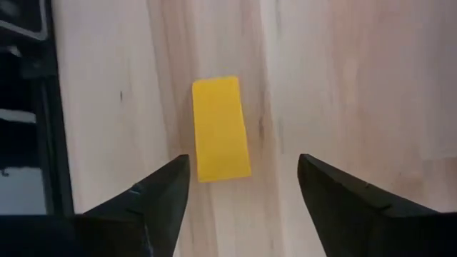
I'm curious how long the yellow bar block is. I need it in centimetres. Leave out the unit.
6.4

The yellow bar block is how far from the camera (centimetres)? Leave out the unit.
13.6

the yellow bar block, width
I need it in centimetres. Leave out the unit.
3.0

